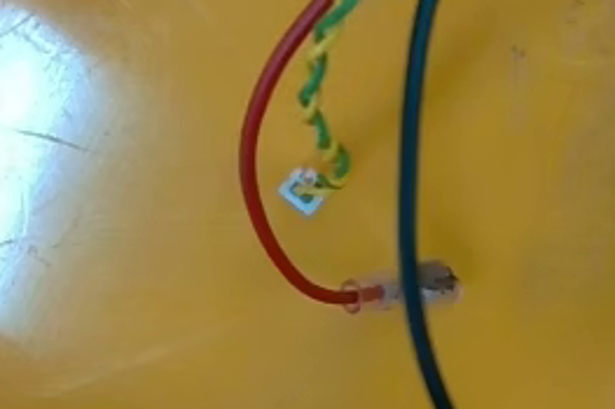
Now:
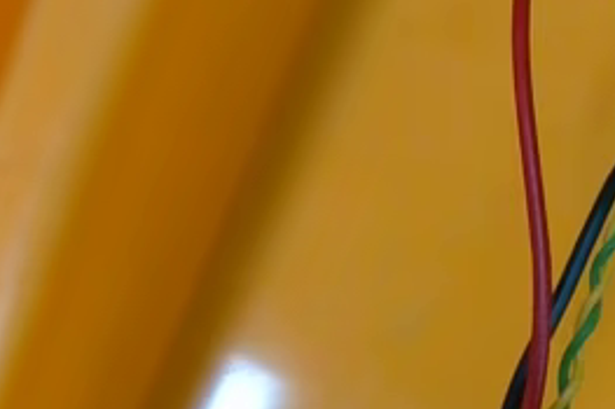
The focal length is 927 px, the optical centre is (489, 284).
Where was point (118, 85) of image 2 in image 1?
out of view
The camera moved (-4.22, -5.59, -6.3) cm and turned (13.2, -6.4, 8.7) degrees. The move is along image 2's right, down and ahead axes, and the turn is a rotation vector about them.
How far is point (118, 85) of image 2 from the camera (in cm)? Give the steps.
Same point in image 1: out of view, so can't triangulate
Estimated depth ≈ 13.1 cm
